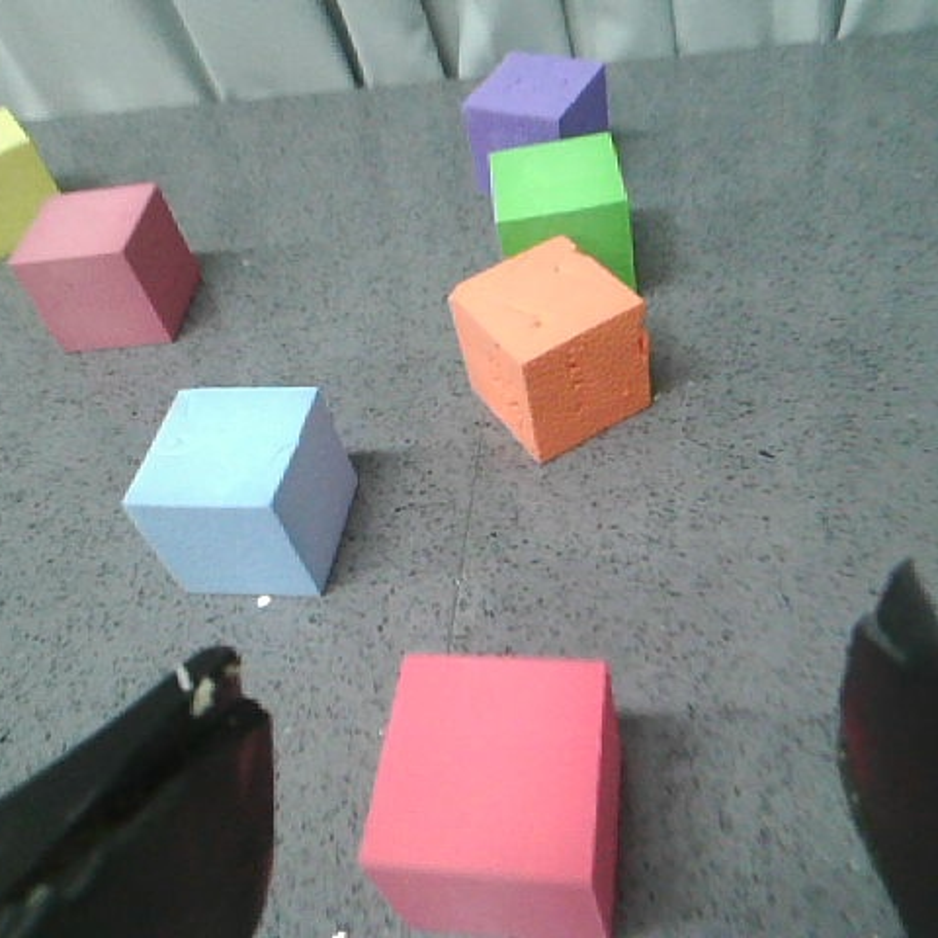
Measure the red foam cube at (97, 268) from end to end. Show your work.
True size ≈ 8.8 cm
Opposite edges: (18, 278), (194, 258)
Size in pixels = √((194 - 18)² + (278 - 258)²) = 177 px
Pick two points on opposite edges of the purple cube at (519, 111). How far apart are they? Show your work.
True size ≈ 7.9 cm
Opposite edges: (470, 137), (602, 68)
Size in pixels = √((602 - 470)² + (137 - 68)²) = 149 px
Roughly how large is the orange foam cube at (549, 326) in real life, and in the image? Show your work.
True size ≈ 8.4 cm
Opposite edges: (514, 256), (601, 431)
Size in pixels = √((601 - 514)² + (431 - 256)²) = 195 px
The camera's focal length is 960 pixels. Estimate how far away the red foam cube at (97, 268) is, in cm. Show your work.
Depth = focal length × true size / size in pixels = 960 × 8.8 / 177 = 47.7 cm
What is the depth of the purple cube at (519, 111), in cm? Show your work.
Depth = focal length × true size / size in pixels = 960 × 7.9 / 149 = 50.9 cm
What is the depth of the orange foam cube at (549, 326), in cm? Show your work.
Depth = focal length × true size / size in pixels = 960 × 8.4 / 195 = 41.4 cm
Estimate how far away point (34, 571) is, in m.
0.415
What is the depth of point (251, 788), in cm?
11.2
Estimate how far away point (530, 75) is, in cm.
52.5
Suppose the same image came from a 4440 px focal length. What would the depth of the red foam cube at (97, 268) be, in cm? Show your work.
Depth = focal length × true size / size in pixels = 4440 × 8.8 / 177 = 220.7 cm
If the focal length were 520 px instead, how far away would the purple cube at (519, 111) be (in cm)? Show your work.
Depth = focal length × true size / size in pixels = 520 × 7.9 / 149 = 27.6 cm
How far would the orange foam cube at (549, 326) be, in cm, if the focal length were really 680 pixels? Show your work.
Depth = focal length × true size / size in pixels = 680 × 8.4 / 195 = 29.3 cm
